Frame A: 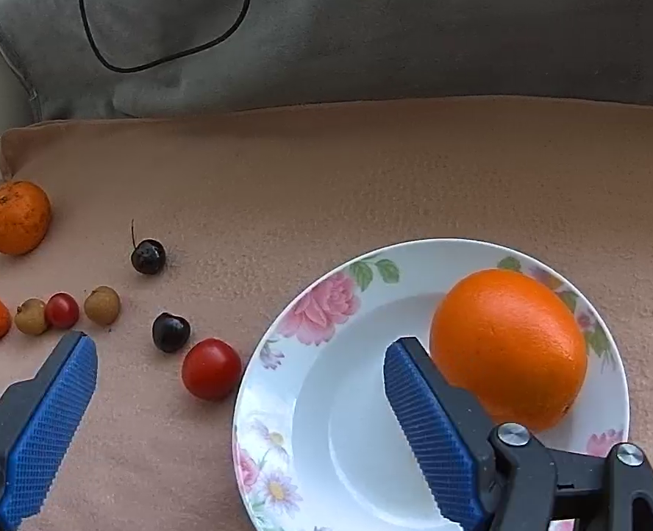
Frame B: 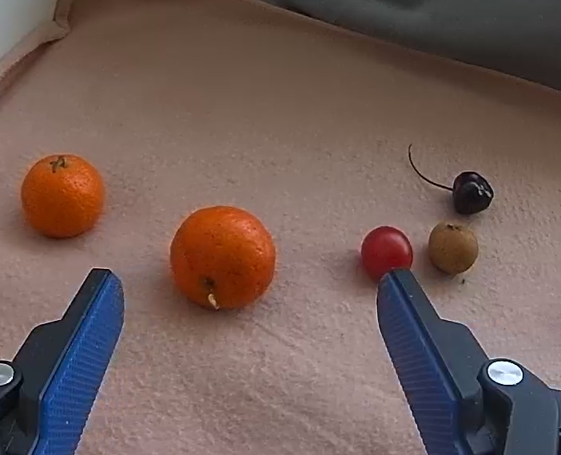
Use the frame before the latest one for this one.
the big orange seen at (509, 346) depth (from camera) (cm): 16.0
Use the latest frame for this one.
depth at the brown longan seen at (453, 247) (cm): 23.0
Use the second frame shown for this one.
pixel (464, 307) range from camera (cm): 22.7
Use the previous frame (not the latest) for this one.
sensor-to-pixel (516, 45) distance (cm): 26.4
